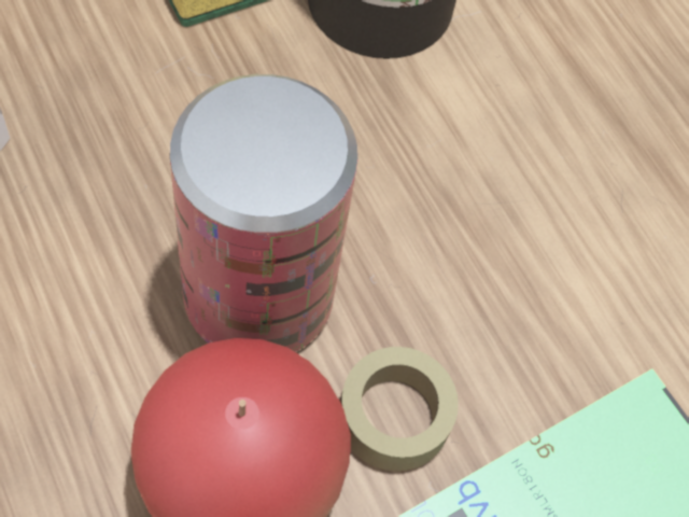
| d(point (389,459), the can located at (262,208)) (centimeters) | 13.2 |
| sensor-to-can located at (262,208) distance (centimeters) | 38.6 |
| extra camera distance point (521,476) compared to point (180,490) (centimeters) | 6.9 |
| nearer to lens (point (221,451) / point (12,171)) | point (221,451) |
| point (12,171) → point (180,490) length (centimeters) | 19.9 |
